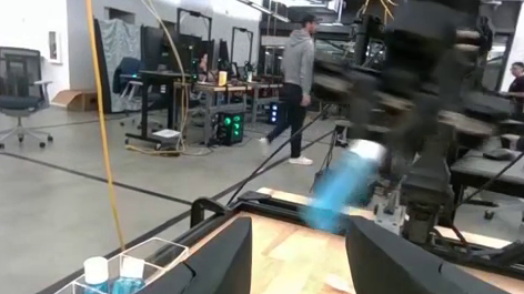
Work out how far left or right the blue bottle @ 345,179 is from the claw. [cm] 5.3 cm to the right
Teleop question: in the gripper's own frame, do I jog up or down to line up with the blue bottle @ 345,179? down
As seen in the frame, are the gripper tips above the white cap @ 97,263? yes
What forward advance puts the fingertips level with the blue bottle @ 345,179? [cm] approximately 16.3 cm
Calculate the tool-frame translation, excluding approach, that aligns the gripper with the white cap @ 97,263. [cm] 18.9 cm to the left / 17.3 cm down
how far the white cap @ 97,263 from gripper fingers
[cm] approximately 34.2 cm
